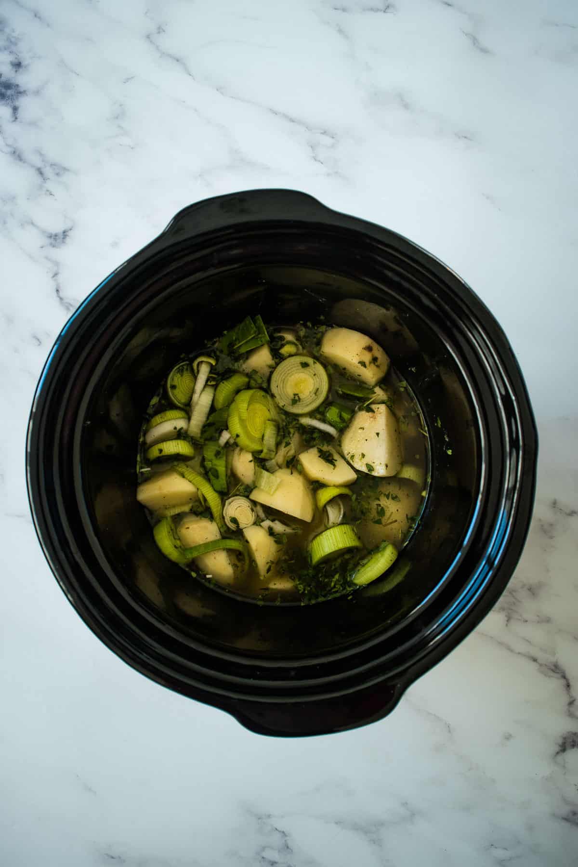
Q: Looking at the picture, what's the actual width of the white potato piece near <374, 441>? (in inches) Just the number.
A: 1.4
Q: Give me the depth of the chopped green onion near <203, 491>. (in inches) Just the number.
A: 17.1
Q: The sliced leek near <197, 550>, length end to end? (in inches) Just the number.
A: 2.2
